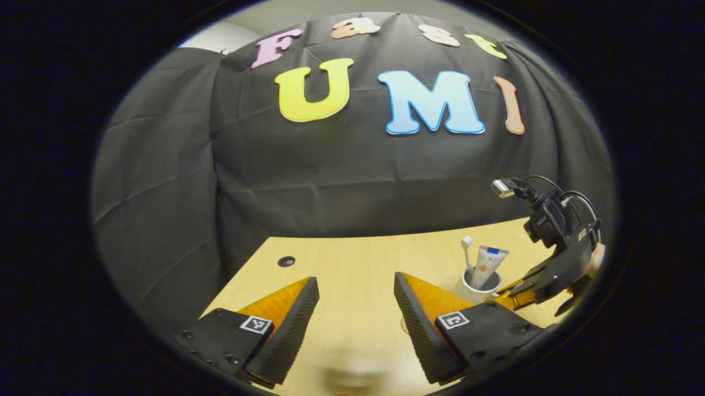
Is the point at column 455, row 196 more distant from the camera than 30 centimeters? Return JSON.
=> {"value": true}
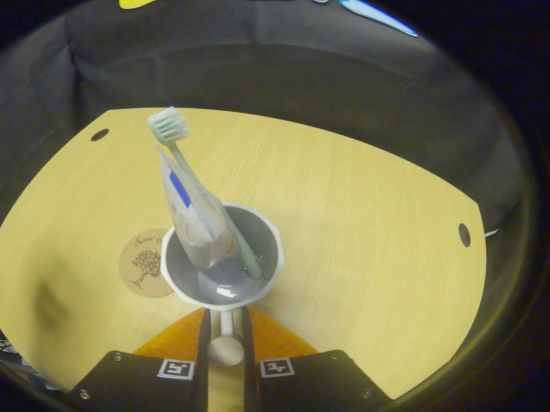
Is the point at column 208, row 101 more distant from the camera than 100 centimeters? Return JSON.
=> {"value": false}
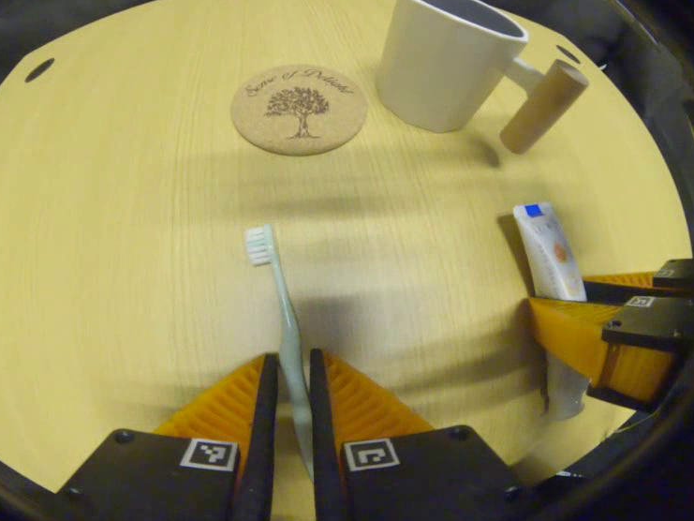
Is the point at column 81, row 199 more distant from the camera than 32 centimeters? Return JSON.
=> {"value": false}
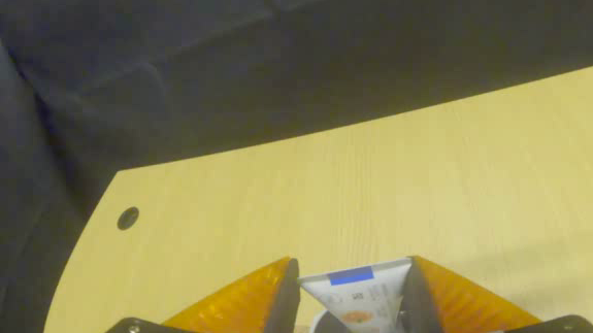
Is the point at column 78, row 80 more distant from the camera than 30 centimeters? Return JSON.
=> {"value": true}
